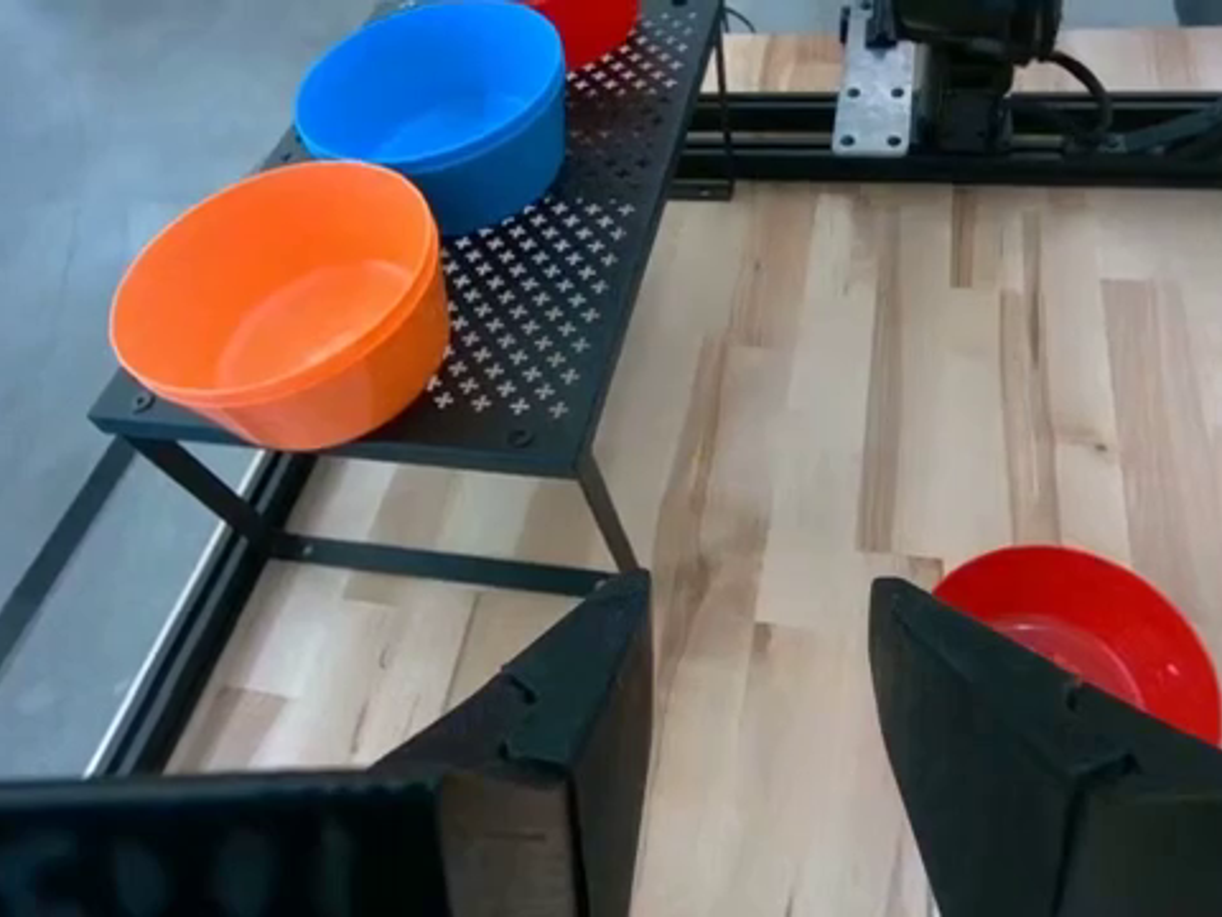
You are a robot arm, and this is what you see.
| the orange mini bowl located at [283, 304] grasp width | 0.115 metres. |
| direct distance the blue mini bowl located at [428, 100]–the red bowl located at [1047, 594] | 0.375 metres. |
| the blue mini bowl located at [428, 100] depth estimate | 0.403 metres. |
